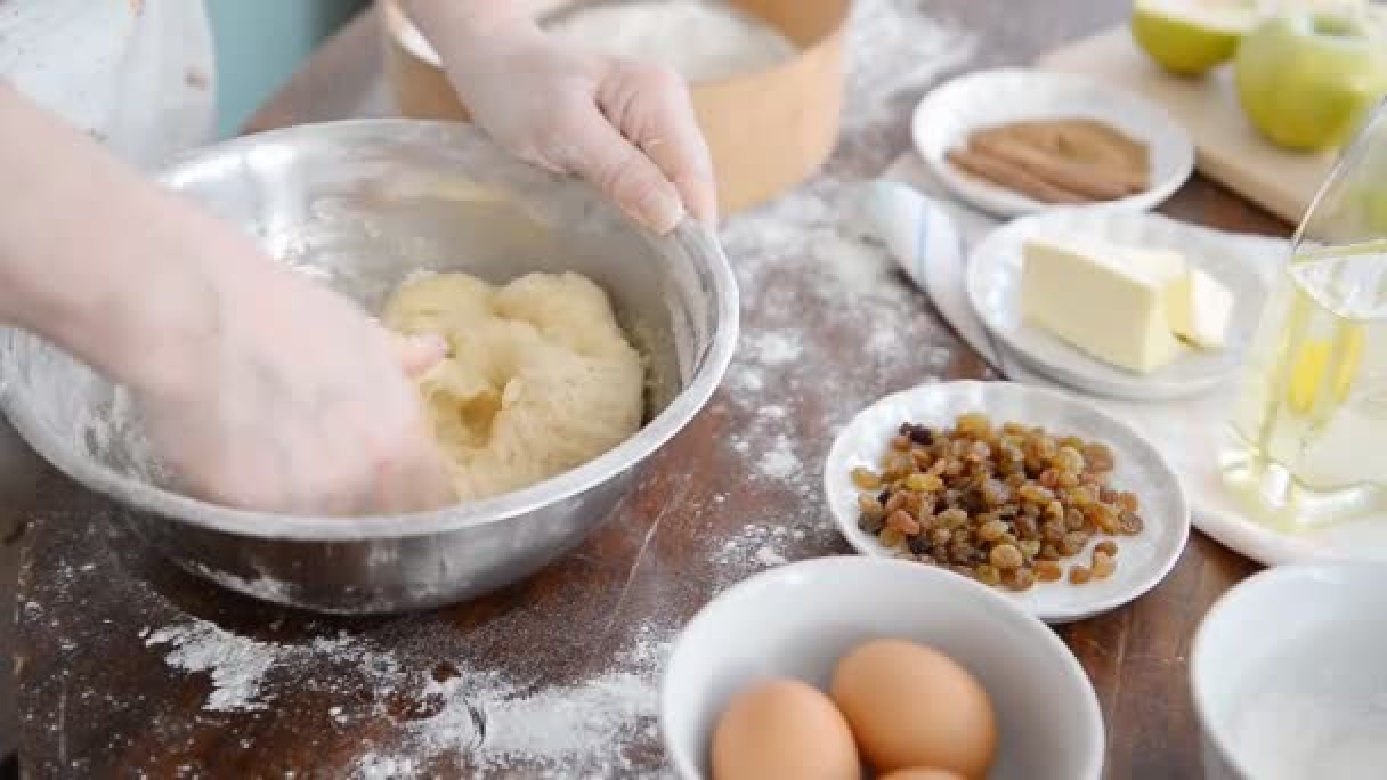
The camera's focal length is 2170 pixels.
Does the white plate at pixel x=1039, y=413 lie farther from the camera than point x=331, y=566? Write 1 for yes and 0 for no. 1
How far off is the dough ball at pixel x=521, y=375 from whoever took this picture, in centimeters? 93.2 cm
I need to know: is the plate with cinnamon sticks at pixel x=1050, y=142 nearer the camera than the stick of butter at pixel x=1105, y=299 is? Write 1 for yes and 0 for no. 0
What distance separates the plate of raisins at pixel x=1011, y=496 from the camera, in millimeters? 910 mm
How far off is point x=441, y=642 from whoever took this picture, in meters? 0.862 m
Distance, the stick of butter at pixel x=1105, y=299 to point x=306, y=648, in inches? 15.8 in
